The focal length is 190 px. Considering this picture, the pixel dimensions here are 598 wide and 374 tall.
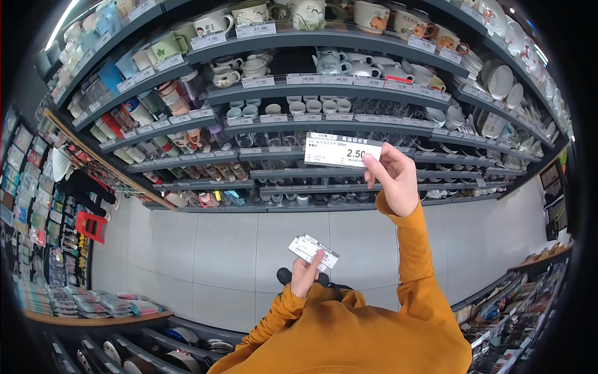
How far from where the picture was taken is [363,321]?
0.264m

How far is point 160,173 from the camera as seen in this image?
1.101m

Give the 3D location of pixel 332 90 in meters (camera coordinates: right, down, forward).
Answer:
(0.189, -0.427, 0.716)

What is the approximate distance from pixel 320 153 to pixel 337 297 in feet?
1.678

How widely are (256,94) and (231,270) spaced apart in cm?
138.8

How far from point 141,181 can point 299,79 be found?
1378mm

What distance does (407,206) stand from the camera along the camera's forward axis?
22.6 cm

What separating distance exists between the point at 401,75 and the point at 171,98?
2.677 ft

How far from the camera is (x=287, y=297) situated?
38.0 centimetres

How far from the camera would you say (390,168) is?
25.9 centimetres

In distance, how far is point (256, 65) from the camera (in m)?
0.492

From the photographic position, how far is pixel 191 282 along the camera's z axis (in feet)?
4.774

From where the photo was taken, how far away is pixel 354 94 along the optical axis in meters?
0.684

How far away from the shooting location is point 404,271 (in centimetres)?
32.0

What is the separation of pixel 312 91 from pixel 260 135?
0.324 m

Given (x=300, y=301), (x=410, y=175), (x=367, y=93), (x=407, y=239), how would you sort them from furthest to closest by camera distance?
(x=367, y=93) > (x=300, y=301) > (x=407, y=239) > (x=410, y=175)

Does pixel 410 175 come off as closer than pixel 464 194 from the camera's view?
Yes

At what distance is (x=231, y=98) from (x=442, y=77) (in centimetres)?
93.9

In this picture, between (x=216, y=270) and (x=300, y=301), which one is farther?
(x=216, y=270)

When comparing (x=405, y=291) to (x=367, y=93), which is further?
(x=367, y=93)

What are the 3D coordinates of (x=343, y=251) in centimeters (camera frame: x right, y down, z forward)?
(43.6, 47.6, 141.9)

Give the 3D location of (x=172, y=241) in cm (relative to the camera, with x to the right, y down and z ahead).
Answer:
(-117.0, 50.5, 163.1)

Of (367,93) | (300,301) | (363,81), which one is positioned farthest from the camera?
(367,93)
